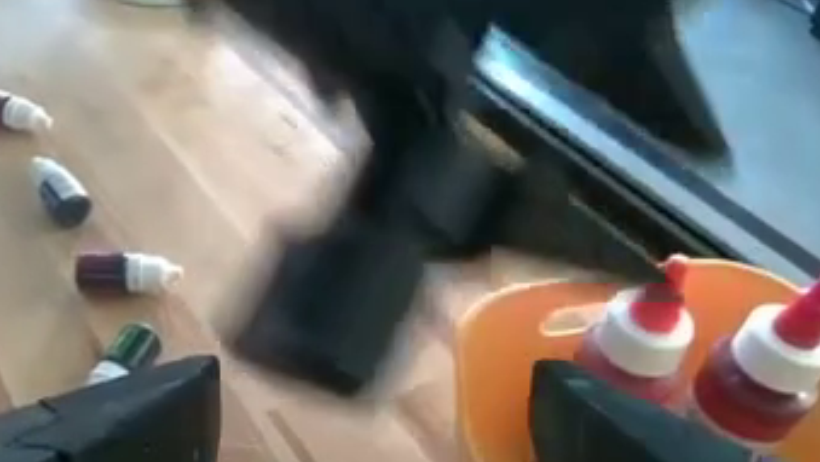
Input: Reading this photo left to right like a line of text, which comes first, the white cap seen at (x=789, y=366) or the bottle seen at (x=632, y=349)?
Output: The bottle.
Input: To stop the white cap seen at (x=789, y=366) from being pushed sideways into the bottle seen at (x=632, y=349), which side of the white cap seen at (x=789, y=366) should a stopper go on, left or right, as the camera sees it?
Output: Left.
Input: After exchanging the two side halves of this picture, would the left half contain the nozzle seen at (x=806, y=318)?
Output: Yes.
